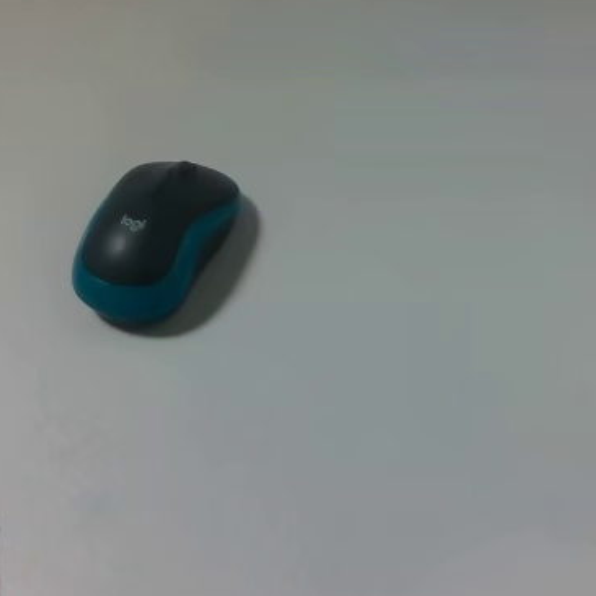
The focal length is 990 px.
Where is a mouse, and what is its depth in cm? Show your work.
Pixel: (157, 245)
Edges: (101, 203), (200, 271)
Apparent size = sqrt((200 - 101)^2 + (271 - 203)^2) = 120 px
Real size ≈ 5.6 cm
Distance = focal length * real size / apparent size = 990 * 5.6 / 120 = 46.2 cm
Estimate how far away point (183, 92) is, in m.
0.571
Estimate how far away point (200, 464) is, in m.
0.415
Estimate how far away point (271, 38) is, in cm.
60.5
